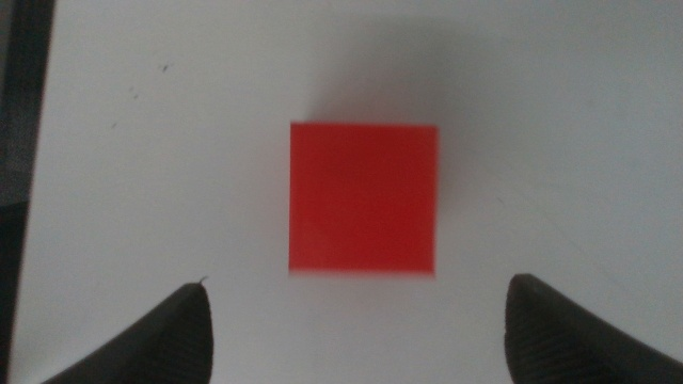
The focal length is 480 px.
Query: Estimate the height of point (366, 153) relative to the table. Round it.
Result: 5cm
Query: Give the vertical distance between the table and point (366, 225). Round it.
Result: 5cm
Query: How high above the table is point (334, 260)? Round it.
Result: 5cm
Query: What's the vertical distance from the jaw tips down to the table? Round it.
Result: 10cm
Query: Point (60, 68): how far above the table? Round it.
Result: 0cm
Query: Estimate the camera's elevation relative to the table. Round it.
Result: 21cm
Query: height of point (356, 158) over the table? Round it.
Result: 5cm
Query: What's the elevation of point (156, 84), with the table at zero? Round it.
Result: 0cm
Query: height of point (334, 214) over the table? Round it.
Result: 5cm
